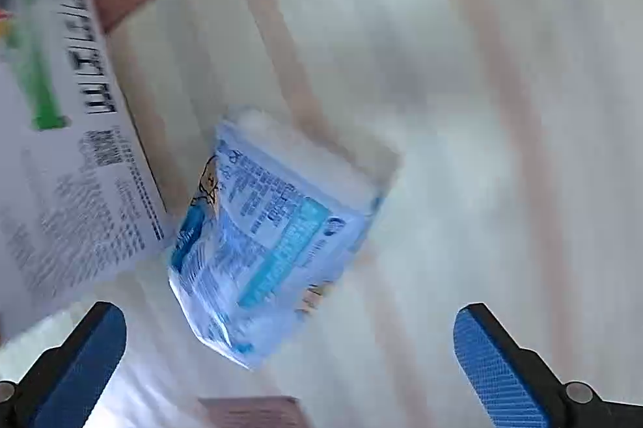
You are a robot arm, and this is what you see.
direct distance the counter at (520, 76)–the blue pack at (268, 235)	12.2 cm
estimated width of the blue pack at (268, 235)	7.2 cm
